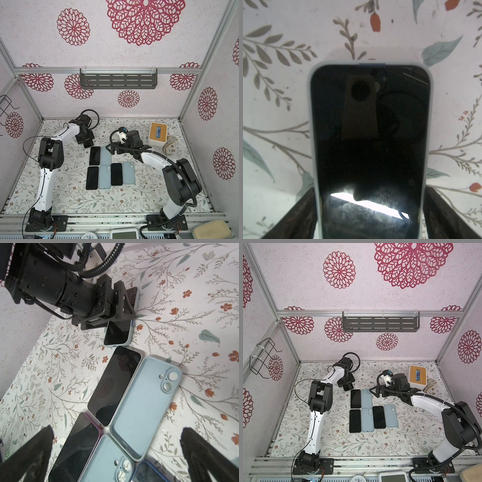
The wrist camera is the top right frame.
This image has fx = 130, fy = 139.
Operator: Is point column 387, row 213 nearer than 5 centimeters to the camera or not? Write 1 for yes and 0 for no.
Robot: 0
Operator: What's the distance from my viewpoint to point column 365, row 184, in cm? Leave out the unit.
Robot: 8.7
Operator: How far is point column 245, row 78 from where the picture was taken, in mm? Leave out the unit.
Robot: 85
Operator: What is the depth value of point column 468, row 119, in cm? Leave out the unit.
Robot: 9.7
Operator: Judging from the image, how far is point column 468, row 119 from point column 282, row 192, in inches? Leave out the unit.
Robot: 5.8
